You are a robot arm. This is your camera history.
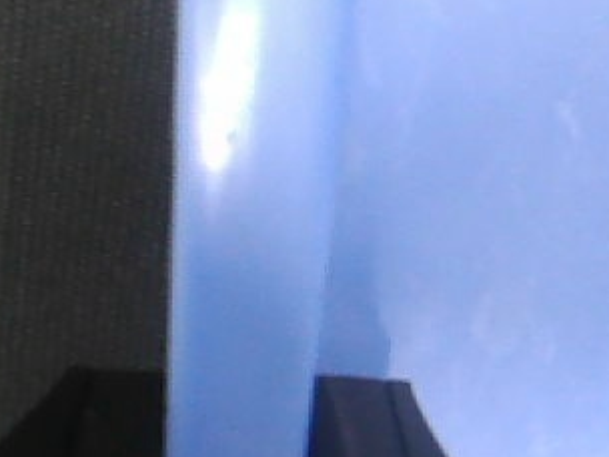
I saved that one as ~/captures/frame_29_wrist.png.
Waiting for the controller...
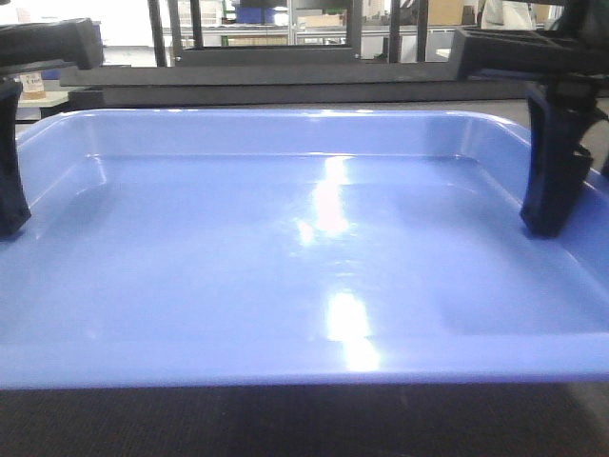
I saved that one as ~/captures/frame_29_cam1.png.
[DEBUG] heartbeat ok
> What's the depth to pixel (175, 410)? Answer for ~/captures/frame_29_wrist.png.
The z-distance from the camera to pixel (175, 410) is 8.4 cm.
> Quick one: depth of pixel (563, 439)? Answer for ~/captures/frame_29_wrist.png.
From the look of it, pixel (563, 439) is 14.2 cm from the camera.
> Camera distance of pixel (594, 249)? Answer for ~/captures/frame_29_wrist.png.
The camera sees pixel (594, 249) at a depth of 13.2 cm.
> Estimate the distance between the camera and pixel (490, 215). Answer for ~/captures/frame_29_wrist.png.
The z-distance from the camera to pixel (490, 215) is 12.9 cm.
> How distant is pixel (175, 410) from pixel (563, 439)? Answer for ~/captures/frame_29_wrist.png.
Pixel (563, 439) and pixel (175, 410) are 7.5 cm apart.
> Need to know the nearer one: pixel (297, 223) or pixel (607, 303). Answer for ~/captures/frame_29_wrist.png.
Depth-wise, of pixel (297, 223) and pixel (607, 303), the nearer is pixel (297, 223).
